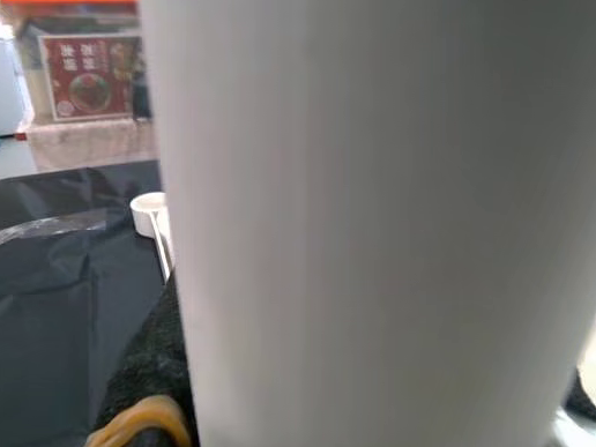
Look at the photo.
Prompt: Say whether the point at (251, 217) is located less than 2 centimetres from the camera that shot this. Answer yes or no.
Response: no

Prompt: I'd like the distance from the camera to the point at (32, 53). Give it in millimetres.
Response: approx. 957 millimetres

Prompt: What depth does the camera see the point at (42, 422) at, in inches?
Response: approx. 12.2 inches

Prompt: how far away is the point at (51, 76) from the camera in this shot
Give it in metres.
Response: approx. 0.992 metres

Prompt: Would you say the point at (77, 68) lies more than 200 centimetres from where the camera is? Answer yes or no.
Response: no

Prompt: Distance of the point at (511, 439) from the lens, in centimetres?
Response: approx. 6.2 centimetres

